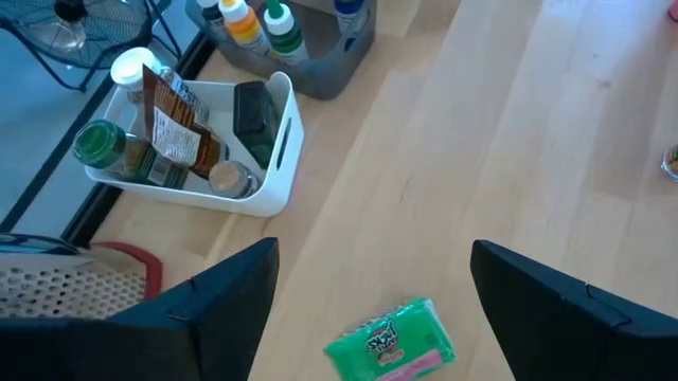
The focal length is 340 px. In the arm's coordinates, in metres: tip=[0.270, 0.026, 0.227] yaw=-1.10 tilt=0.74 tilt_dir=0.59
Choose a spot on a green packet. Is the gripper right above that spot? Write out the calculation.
Green packet: at (396, 347)
Spot straight below the gripper: (381, 307)
Gap right in the picture ≈ 0.010 m
Gap up in the picture ≈ -0.035 m
Picture right, in the arm's axes = (cos(yaw), sin(yaw)) = (cos(-1.10), sin(-1.10)) = (0.454, -0.891)
Picture up, in the arm's axes = (-sin(yaw), cos(yaw)) = (0.891, 0.454)
Move = gap right × picture right + gap up × picture up = 0.010 × (0.454, -0.891) + (-0.035) × (0.891, 0.454) = (-0.027, -0.025) m
Target = tip + move = (0.270, 0.026) + (-0.027, -0.025) = (0.243, 0.001) m
Length of the move = √((-0.027)² + (-0.025)²) = 0.037 m
Lined up (within 0.02 m)? 0.037 ≥ 0.02, so no
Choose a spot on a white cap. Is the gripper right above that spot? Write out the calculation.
White cap: at (138, 57)
Spot straight below the gripper: (381, 307)
Gap right in the picture ≈ -0.222 m
Gap up in the picture ≈ 0.222 m
Picture right, in the arm's axes = (cos(yaw), sin(yaw)) = (cos(-1.10), sin(-1.10)) = (0.454, -0.891)
Picture up, in the arm's axes = (-sin(yaw), cos(yaw)) = (0.891, 0.454)
Move = gap right × picture right + gap up × picture up = -0.222 × (0.454, -0.891) + 0.222 × (0.891, 0.454) = (0.097, 0.299) m
Target = tip + move = (0.270, 0.026) + (0.097, 0.299) = (0.367, 0.325) m
Length of the move = √(0.097² + 0.299²) = 0.314 m
Lined up (within 0.02 m)? 0.314 ≥ 0.02, so no
